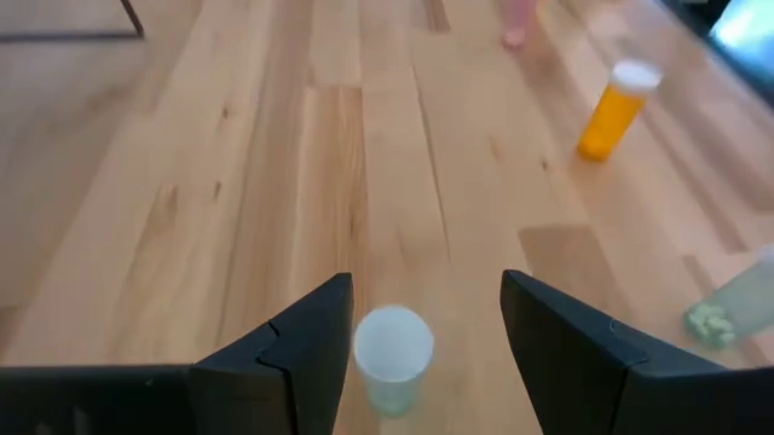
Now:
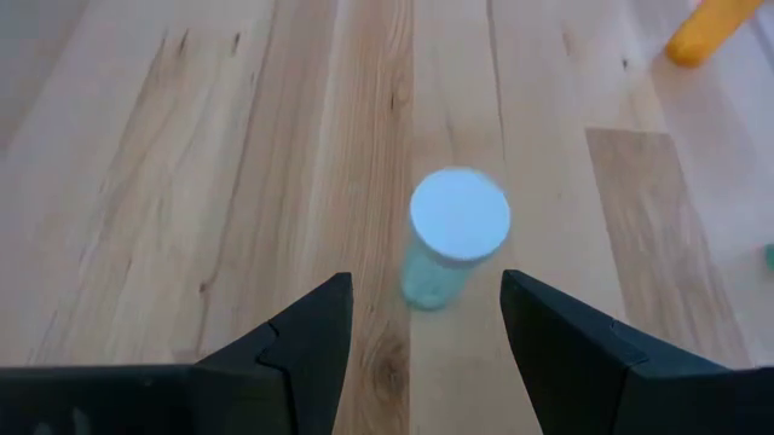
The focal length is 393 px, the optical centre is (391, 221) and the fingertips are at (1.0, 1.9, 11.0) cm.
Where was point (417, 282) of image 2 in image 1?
[379, 395]
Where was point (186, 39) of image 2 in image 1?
[176, 192]
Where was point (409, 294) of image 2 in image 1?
[375, 403]
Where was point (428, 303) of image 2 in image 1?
[392, 410]
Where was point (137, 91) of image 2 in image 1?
[136, 243]
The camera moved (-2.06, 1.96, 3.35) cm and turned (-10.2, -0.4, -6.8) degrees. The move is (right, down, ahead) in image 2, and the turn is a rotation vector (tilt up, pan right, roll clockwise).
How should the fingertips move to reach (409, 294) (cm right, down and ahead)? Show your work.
Match in image 1: (375, 403)
Lens distortion: small
Corrected for the turn = (375, 403) rotated by (10.2, 0.4, 6.8) degrees = (363, 321)
Shift in x = 363 - 409 = -46 px
Pixels from centre = 363 - 391 = -28 px
Depth = (focal length * move right - pixels from centre * move ahead) / shift = (393 * (-2.06) - (-28) * 3.35) / (-46) = (-809.58 - (-93.8)) / (-46) = -715.78 / (-46) = 15.6 cm
Right of the camera = (x - centre x) * depth / focal length = (409 - 391) * 15.6 / 393 = 0.7 cm
Down from the camera = (y - centre y) * depth / focal length = (294 - 221) * 15.6 / 393 = 2.9 cm
Offset = (right, down, depth) - fingertips = (0.7, 2.9, 15.6) - (1.0, 1.9, 11.0) = (-0.3, 1.0, 4.6) cm
Between the fingers? no
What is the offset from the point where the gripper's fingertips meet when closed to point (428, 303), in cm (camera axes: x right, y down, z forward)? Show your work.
Match in image 1: (392, 410)
Lens distortion: small
Corrected for the turn = (392, 410) rotated by (10.2, 0.4, 6.8) degrees = (378, 329)
Shift in x = 378 - 428 = -50 px
Pixels from centre = 378 - 391 = -13 px
Depth = (focal length * move right - pixels from centre * move ahead) / shift = (393 * (-2.06) - (-13) * 3.35) / (-50) = (-809.58 - (-43.55)) / (-50) = -766.03 / (-50) = 15.3 cm
Right of the camera = (x - centre x) * depth / focal length = (428 - 391) * 15.3 / 393 = 1.4 cm
Down from the camera = (y - centre y) * depth / focal length = (303 - 221) * 15.3 / 393 = 3.2 cm
Offset = (right, down, depth) - fingertips = (1.4, 3.2, 15.3) - (1.0, 1.9, 11.0) = (0.4, 1.3, 4.3) cm
Between the fingers? no
